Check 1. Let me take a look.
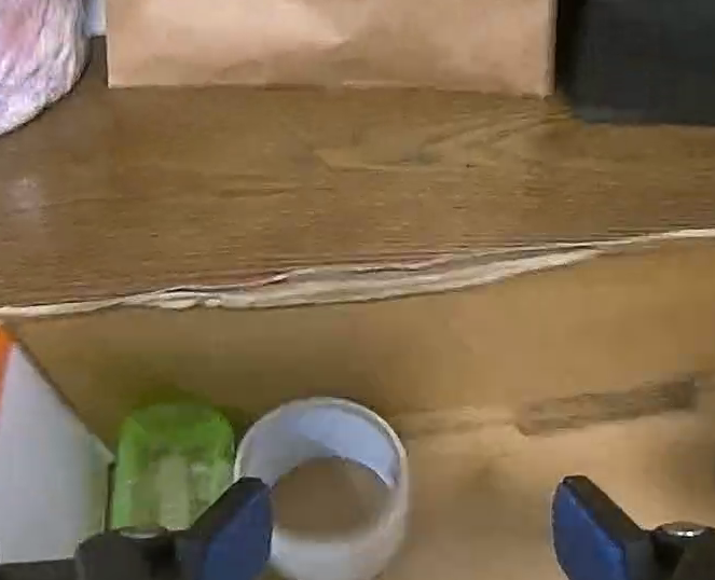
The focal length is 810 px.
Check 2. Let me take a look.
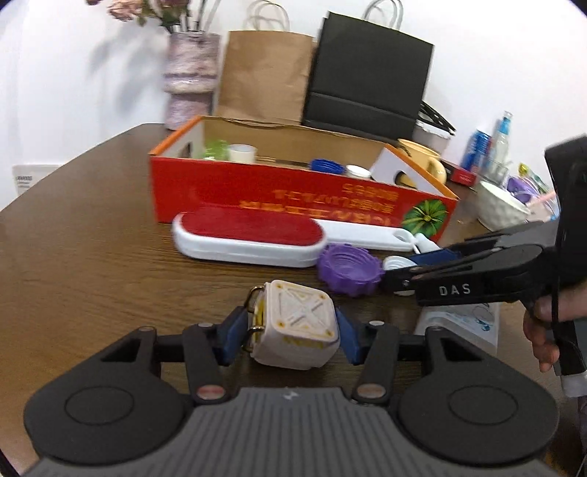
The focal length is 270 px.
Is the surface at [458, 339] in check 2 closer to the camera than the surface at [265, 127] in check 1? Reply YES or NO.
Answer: YES.
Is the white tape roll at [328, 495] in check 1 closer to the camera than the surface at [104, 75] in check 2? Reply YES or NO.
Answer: YES.
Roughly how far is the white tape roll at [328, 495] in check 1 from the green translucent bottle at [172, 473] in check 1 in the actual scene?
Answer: 4.5 cm.
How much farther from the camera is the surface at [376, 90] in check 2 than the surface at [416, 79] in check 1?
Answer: 16.3 cm.
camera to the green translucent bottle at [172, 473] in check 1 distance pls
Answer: 20.4 cm.
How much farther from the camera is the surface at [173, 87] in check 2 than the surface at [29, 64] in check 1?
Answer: 15.1 cm.
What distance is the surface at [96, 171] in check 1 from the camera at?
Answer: 33.2 cm.
